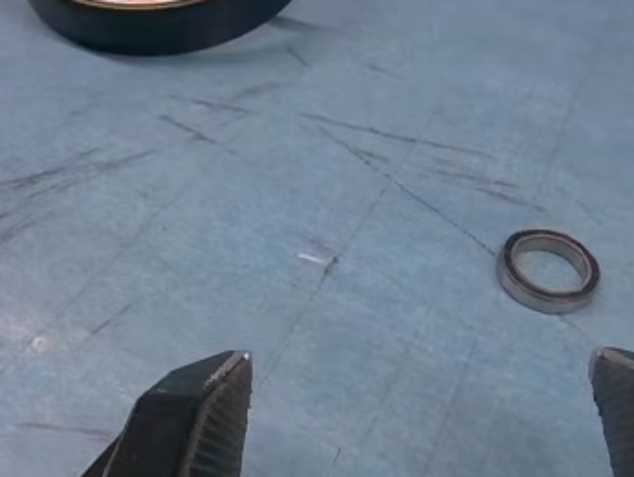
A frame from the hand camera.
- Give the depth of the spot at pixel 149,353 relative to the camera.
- Roughly 12.8 centimetres.
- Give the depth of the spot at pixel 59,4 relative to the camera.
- Roughly 18.8 centimetres.
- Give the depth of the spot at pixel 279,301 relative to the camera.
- Roughly 13.9 centimetres.
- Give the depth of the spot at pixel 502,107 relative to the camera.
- Roughly 19.3 centimetres.
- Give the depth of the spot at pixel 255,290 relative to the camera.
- Roughly 14.0 centimetres.
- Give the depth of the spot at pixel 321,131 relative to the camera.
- Roughly 17.8 centimetres.
